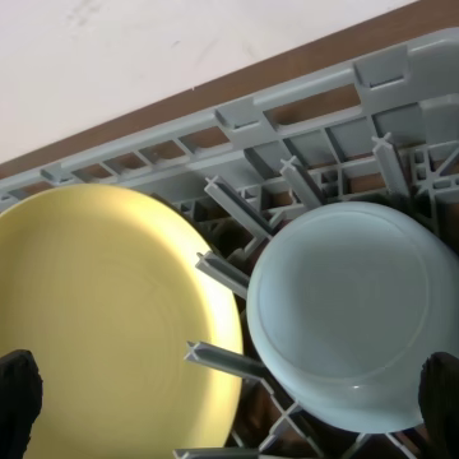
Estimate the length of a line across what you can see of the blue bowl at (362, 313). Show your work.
Physical size ≈ 9.6 cm
Edge pixels: (287, 392), (435, 237)
Apparent size = √((435 - 287)² + (392 - 237)²) = 214 px
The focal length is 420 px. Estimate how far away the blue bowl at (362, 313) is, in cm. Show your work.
Depth = focal length × physical size / apparent size = 420 × 9.6 / 214 = 18.8 cm
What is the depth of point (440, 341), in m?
0.165
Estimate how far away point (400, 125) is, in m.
0.273
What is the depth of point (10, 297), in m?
0.207
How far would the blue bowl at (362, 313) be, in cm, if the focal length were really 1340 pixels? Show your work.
Depth = focal length × physical size / apparent size = 1340 × 9.6 / 214 = 60.1 cm
